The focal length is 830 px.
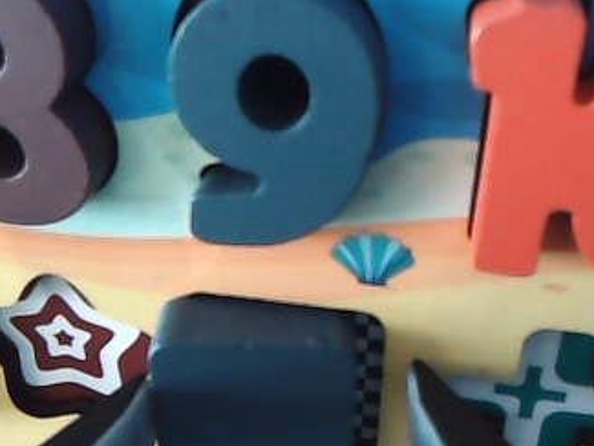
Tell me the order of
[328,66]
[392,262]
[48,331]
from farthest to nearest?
[48,331], [392,262], [328,66]

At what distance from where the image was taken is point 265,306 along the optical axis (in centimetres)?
13.3

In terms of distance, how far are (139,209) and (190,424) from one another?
34mm

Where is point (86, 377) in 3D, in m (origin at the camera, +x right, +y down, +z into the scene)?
(-0.040, 0.029, 0.159)

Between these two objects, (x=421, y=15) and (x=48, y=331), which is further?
(x=48, y=331)

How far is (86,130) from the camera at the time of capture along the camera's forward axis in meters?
0.12

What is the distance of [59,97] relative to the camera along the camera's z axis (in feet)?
0.38

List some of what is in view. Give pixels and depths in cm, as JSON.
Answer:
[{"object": "cube", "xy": [260, 393], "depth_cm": 12.2}]

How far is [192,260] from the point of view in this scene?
0.13 metres

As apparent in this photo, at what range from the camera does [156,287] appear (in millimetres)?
137

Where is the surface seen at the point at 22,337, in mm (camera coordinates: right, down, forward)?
(-51, 21, 156)

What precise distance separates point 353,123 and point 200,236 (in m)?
0.03

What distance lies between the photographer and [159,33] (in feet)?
0.37

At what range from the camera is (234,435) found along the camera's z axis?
0.12 metres

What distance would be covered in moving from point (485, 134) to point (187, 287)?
0.184ft

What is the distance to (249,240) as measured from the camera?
120 millimetres

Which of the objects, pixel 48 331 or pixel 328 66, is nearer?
pixel 328 66

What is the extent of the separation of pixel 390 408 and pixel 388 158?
0.05 metres
